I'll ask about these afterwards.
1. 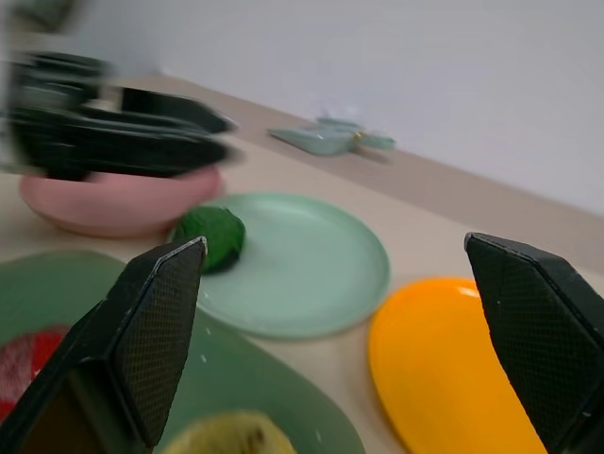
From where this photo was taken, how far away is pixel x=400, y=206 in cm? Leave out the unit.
46.3
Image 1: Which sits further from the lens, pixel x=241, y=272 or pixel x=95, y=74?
pixel x=241, y=272
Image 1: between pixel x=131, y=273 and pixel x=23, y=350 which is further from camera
pixel x=23, y=350
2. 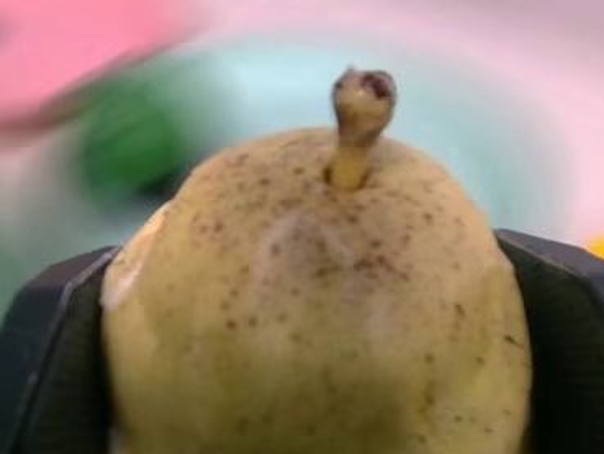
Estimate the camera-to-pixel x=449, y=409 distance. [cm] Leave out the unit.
6.9
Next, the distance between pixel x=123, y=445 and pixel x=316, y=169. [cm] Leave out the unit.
4.1
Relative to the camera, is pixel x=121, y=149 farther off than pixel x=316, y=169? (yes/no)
yes
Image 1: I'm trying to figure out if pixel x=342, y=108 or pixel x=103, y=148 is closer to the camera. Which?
pixel x=103, y=148
